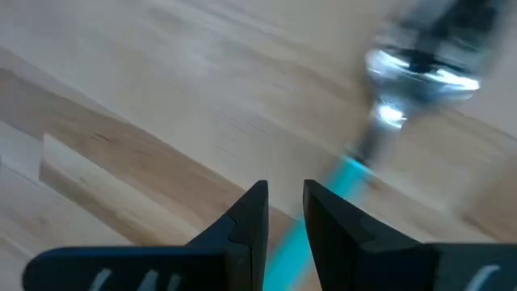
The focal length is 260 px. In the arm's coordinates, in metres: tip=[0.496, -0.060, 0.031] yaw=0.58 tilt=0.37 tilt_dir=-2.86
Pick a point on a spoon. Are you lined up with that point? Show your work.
Spoon: pixel (426, 56)
Where the gripper would land: (304, 167)
Offset right in the picture ≈ 0.048 m
Offset up in the picture ≈ 0.053 m
Picture right, in the arm's axes = (cos(yaw), sin(yaw)) = (cos(0.58), sin(0.58)) = (0.836, 0.548)
Picture up, in the arm's axes = (-sin(yaw), cos(yaw)) = (-0.548, 0.836)
Move = offset right × picture right + offset up × picture up = 0.048 × (0.836, 0.548) + 0.053 × (-0.548, 0.836) = (0.011, 0.071) m
New position = tip + move = (0.496, -0.060) + (0.011, 0.071) = (0.507, 0.011) m
Length of the move = √(0.011² + 0.071²) = 0.072 m
Lined up (within 0.02 m)? 0.072 ≥ 0.02, so no
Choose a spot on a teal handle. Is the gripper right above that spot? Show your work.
Teal handle: pixel (287, 265)
Where the gripper would land: (304, 167)
Offset right in the picture ≈ -0.006 m
Offset up in the picture ≈ -0.056 m
Picture right, in the arm's axes = (cos(yaw), sin(yaw)) = (cos(0.58), sin(0.58)) = (0.836, 0.548)
Picture up, in the arm's axes = (-sin(yaw), cos(yaw)) = (-0.548, 0.836)
Move = offset right × picture right + offset up × picture up = -0.006 × (0.836, 0.548) + (-0.056) × (-0.548, 0.836) = (0.026, -0.050) m
New position = tip + move = (0.496, -0.060) + (0.026, -0.050) = (0.522, -0.110) m
Length of the move = √(0.026² + (-0.050)²) = 0.056 m
Lined up (within 0.02 m)? 0.056 ≥ 0.02, so no
